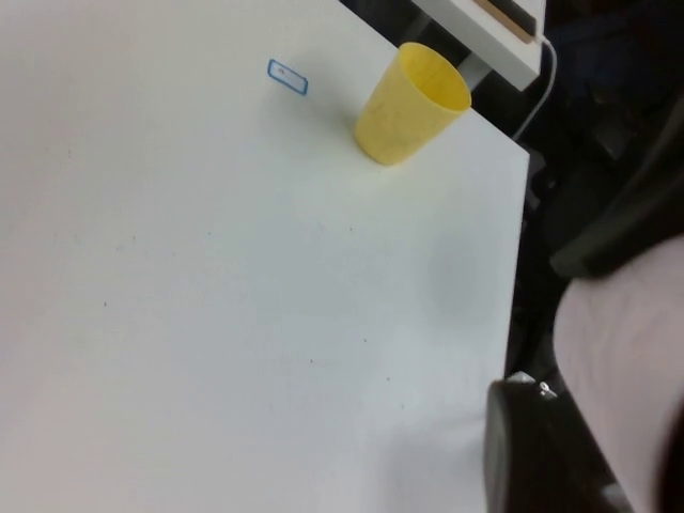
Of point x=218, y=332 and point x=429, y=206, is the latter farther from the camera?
Yes
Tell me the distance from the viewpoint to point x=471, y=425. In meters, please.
0.454 m
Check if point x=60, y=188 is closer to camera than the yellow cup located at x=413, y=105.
Yes
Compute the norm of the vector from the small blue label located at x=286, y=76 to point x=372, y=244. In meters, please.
0.189 m
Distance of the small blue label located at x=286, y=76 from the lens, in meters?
0.595 m
